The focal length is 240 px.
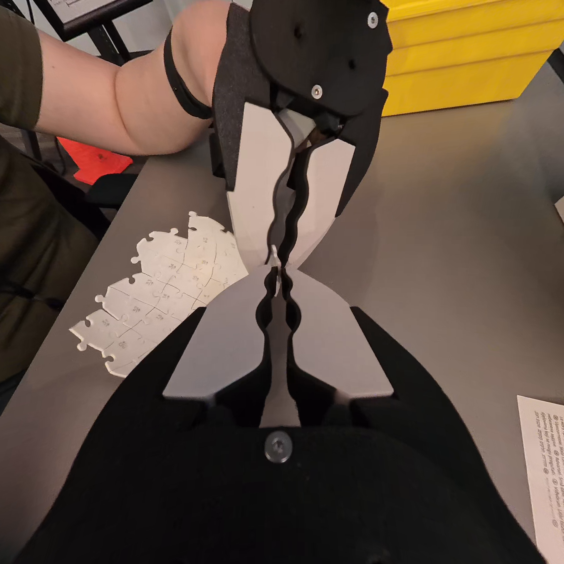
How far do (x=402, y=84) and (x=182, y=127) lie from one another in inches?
10.89

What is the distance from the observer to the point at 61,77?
0.275 metres

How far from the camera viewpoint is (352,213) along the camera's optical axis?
0.263 meters

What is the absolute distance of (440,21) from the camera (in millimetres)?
237

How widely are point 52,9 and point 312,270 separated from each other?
0.869 meters

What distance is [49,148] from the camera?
174.8 centimetres

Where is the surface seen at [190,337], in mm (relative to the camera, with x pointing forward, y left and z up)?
(82, 32, -19)

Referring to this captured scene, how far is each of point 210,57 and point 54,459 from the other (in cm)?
32.5

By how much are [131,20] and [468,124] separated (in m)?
2.915

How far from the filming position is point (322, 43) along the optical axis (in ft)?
0.362

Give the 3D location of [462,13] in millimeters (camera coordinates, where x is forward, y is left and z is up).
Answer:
(232, -177, 263)

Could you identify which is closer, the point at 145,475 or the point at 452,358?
the point at 145,475

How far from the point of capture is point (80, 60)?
0.284 m

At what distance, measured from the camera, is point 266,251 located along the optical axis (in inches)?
5.48

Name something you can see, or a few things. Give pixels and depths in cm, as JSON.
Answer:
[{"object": "printed paper sheet", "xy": [543, 473], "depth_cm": 14.8}, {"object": "grey table", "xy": [427, 244], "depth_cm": 23.3}]

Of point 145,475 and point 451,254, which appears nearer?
point 145,475

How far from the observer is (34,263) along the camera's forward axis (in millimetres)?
324

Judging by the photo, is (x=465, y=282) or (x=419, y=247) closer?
(x=465, y=282)
